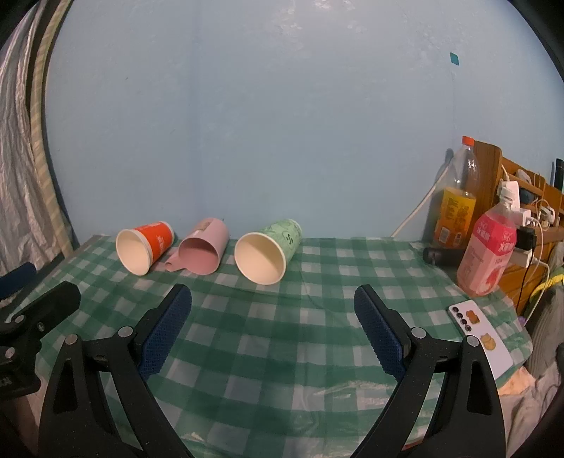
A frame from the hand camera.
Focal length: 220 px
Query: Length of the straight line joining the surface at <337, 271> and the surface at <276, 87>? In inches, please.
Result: Roughly 13.8 inches
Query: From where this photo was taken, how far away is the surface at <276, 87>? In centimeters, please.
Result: Roughly 33.6 centimeters
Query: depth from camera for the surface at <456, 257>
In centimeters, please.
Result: Roughly 34.1 centimeters
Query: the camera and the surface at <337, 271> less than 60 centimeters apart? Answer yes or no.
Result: Yes
